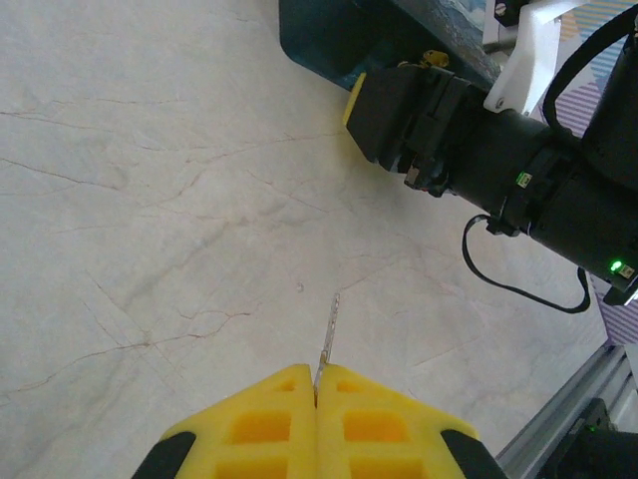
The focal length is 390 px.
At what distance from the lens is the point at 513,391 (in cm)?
35.8

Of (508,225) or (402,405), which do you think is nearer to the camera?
(402,405)

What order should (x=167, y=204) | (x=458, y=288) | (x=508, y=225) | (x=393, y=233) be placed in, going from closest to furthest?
(x=167, y=204), (x=508, y=225), (x=393, y=233), (x=458, y=288)

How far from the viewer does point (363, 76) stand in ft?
0.807

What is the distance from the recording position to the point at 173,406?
0.533ft

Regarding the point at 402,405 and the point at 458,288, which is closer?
the point at 402,405

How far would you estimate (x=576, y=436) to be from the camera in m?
0.406

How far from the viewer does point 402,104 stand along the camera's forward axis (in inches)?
8.81

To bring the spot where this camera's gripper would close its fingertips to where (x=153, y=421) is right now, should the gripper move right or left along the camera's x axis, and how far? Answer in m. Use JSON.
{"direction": "left", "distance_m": 0.065}

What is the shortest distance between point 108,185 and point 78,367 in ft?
0.244

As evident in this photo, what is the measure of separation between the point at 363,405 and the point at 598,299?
0.764 m

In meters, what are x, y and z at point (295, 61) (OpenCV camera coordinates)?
(-0.012, -0.122, 0.266)

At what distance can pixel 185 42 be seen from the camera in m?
0.211

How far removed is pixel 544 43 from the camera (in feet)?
0.678

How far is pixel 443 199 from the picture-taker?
356 millimetres

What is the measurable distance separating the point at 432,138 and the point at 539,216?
6.7cm

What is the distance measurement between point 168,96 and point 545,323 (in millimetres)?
456

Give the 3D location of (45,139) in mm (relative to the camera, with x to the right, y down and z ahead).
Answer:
(-107, -41, 155)

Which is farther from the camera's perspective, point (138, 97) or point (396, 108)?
point (396, 108)

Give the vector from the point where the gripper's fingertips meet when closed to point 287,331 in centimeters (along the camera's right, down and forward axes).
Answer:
(-1.5, 1.3, 11.7)

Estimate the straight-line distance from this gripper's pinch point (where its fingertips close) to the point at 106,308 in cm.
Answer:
10.4

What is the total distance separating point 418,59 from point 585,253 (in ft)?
0.518

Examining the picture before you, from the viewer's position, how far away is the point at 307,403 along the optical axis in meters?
0.072

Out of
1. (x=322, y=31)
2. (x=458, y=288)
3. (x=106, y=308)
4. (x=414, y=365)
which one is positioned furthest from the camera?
(x=458, y=288)

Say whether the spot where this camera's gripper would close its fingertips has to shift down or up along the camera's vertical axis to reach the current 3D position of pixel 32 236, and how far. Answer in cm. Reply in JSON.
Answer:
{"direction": "up", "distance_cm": 3.7}

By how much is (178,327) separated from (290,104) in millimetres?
157

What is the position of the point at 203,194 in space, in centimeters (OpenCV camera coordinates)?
(-5.5, -2.3, 19.6)
